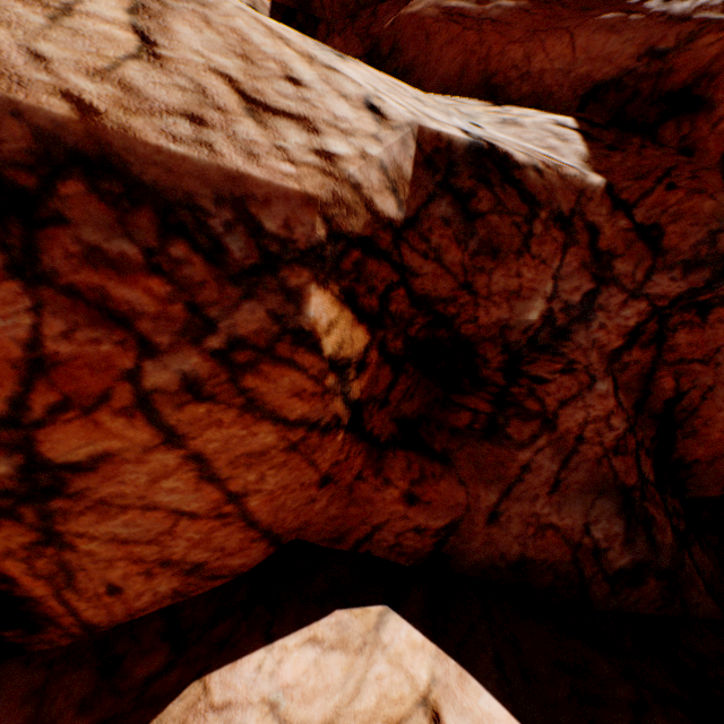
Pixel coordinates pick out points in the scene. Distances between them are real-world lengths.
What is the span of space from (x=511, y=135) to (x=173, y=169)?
507cm

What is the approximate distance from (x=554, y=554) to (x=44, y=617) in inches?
220

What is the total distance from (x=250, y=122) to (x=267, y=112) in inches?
10.9

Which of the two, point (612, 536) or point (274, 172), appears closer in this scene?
point (274, 172)

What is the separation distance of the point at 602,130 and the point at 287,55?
17.3ft

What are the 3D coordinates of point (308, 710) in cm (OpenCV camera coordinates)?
(-46, 298, 309)

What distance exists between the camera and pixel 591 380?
4.87 metres

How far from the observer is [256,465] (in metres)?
3.43

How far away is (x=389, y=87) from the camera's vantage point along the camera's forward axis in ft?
16.2

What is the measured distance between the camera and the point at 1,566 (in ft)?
10.1

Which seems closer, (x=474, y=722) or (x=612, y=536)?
(x=474, y=722)

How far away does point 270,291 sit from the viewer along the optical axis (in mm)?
3115

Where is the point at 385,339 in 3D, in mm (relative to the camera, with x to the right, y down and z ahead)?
(261, -248, 4066)

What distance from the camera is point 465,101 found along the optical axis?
7070mm

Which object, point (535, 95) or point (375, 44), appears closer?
point (535, 95)

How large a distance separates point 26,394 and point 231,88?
3179mm

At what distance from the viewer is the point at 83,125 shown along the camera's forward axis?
2621 millimetres

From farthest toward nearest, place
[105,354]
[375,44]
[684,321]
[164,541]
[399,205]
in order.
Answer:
[375,44] > [684,321] > [399,205] > [164,541] > [105,354]

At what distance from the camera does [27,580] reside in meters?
3.19

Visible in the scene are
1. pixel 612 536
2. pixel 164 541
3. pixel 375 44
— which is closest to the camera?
pixel 164 541

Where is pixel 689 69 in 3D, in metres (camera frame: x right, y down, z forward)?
(5.29, -4.72, 5.84)

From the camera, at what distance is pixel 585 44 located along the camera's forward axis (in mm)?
6891

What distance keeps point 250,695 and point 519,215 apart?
5986 mm
